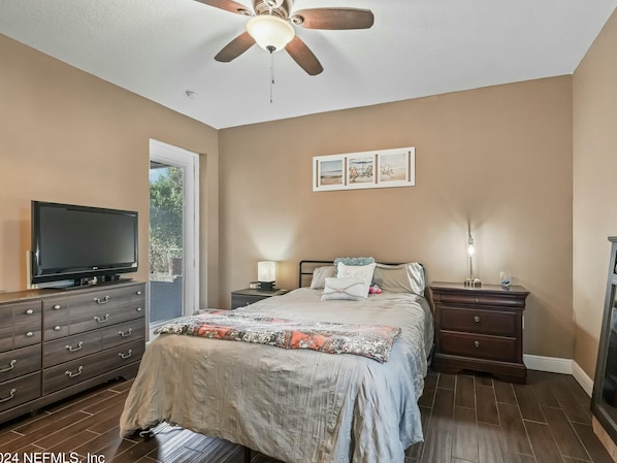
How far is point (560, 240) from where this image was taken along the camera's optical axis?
3.37 meters

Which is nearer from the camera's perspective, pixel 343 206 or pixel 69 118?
pixel 69 118

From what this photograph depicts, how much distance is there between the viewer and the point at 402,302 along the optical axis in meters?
3.09

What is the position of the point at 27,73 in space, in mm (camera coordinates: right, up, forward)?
(-2330, 1308, 2857)

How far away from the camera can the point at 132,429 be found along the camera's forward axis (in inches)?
83.5

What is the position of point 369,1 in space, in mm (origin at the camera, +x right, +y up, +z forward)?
(412, 1545, 2332)

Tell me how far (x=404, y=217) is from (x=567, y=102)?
6.11 ft

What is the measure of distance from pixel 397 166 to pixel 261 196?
187 cm

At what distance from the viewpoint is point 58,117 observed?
122 inches

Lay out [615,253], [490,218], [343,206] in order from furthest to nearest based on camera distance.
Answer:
[343,206]
[490,218]
[615,253]

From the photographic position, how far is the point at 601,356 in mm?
2303

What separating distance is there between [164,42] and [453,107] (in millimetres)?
2906

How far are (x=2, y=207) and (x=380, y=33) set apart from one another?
10.7 feet

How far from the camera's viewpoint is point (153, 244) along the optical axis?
4211 millimetres

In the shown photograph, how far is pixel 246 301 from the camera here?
13.6 ft

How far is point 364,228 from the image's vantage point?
13.6ft

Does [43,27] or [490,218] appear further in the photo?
[490,218]

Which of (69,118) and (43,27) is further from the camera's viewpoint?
(69,118)

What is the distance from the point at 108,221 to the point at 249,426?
2416 millimetres

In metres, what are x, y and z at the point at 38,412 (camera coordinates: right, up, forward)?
(-2.02, -1.36, 2.57)

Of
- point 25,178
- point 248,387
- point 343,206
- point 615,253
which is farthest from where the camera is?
point 343,206

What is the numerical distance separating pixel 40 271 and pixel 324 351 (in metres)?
2.35

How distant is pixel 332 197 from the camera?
432 centimetres
